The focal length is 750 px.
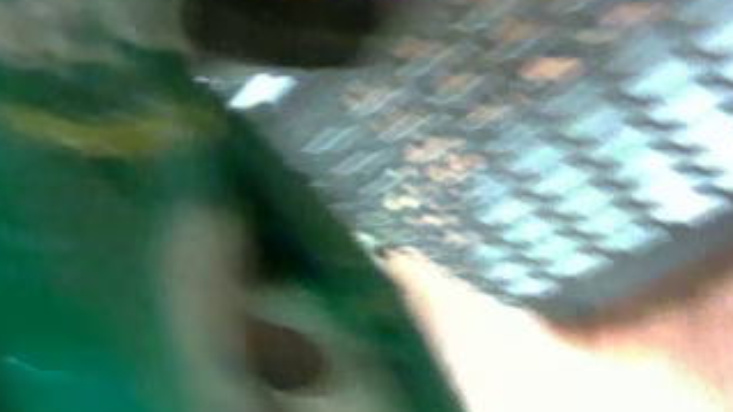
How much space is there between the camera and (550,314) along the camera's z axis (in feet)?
1.731

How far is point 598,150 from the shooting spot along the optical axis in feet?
1.394

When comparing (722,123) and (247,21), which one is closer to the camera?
(247,21)

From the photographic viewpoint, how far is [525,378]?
0.511m

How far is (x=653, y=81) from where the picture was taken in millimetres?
394

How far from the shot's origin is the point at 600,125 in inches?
16.21

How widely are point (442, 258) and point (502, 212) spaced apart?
5.3 centimetres

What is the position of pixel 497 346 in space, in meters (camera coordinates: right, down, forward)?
(0.093, 0.102, 0.547)

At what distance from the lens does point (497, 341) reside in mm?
549

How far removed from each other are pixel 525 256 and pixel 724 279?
11.1 cm

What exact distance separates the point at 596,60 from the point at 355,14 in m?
0.236

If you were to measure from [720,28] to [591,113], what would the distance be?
6.7 cm

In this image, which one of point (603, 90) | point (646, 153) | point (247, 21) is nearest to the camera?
point (247, 21)

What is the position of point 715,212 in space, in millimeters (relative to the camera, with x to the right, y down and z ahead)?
(201, 5, 460)

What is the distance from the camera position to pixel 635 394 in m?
0.442

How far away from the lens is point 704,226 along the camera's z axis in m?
0.468
